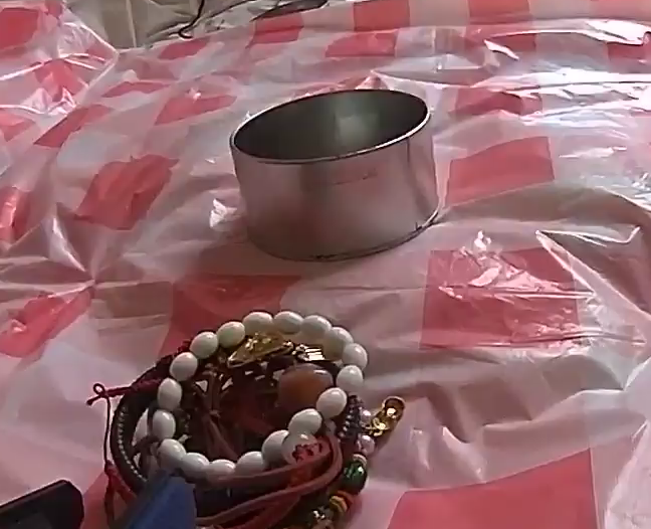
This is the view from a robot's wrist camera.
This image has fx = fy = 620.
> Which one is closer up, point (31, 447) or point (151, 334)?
point (31, 447)
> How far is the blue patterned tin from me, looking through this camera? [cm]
This image doesn't seem to have a blue patterned tin in it.
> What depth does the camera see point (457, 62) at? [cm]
approximately 44.9 centimetres
